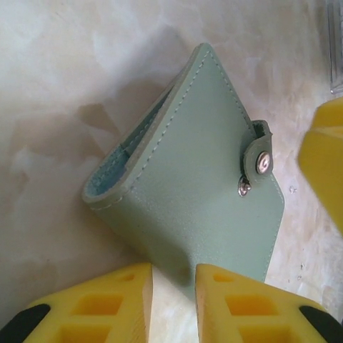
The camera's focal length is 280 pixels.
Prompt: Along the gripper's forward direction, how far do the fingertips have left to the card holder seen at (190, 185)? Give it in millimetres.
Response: approximately 11 mm

